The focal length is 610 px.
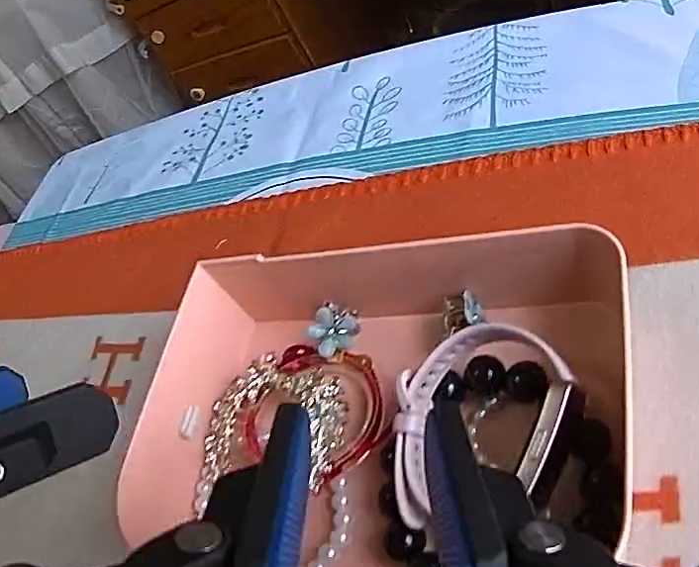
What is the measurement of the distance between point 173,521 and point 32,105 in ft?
4.500

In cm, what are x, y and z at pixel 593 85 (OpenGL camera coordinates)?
(13.2, 10.7, -29.7)

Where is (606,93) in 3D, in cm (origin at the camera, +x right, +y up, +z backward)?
(13.6, 10.0, -28.9)

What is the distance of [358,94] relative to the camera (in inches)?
15.17

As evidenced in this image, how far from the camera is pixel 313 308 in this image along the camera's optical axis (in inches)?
10.65

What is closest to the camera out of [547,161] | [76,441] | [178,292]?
[76,441]

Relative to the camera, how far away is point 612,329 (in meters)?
0.207

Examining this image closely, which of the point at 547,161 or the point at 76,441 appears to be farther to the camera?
the point at 547,161

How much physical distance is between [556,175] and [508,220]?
1.31 inches

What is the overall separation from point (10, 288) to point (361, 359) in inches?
13.56

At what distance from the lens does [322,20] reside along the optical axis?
117.5cm

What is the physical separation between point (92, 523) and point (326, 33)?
112.5cm

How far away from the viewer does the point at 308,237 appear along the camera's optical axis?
317mm

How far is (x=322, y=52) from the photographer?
1.189 metres

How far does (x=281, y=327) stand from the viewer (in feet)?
0.933

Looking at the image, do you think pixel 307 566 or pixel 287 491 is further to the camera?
pixel 307 566

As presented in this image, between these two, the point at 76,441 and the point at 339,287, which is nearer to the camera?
the point at 76,441

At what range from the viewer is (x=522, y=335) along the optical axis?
0.185m

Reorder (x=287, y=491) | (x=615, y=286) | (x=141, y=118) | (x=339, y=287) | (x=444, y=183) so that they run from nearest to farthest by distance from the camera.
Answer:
1. (x=287, y=491)
2. (x=615, y=286)
3. (x=339, y=287)
4. (x=444, y=183)
5. (x=141, y=118)

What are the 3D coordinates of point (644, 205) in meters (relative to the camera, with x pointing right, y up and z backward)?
(0.127, 0.033, -0.238)

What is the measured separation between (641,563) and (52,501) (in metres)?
0.283

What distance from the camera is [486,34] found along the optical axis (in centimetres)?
36.6

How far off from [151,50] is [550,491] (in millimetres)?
1314
